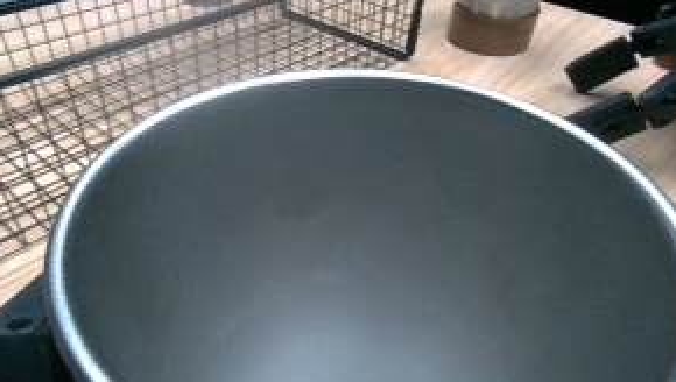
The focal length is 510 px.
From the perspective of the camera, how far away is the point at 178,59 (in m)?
0.384

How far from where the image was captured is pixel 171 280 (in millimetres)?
81

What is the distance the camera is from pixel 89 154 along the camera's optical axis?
0.282 m

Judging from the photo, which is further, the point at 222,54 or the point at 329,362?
the point at 222,54

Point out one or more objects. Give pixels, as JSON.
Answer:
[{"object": "black wire basket", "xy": [38, 119]}]

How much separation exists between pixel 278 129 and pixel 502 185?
0.127 ft

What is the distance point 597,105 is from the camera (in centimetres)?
30.0

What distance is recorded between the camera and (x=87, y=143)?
11.35 inches

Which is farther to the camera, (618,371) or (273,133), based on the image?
(273,133)

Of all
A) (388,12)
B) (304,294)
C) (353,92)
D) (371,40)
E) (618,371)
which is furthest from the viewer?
(388,12)

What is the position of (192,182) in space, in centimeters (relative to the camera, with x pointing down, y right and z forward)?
(-0.1, -2.4, 8.1)

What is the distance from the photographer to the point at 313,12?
1.566 feet

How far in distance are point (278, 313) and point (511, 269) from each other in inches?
2.03

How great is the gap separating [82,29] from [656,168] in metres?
0.425

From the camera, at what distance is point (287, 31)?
43.9cm

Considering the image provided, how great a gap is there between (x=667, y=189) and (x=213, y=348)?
0.290m

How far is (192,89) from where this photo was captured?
0.345m

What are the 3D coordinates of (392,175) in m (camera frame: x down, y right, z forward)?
(-0.003, 0.010, 0.095)
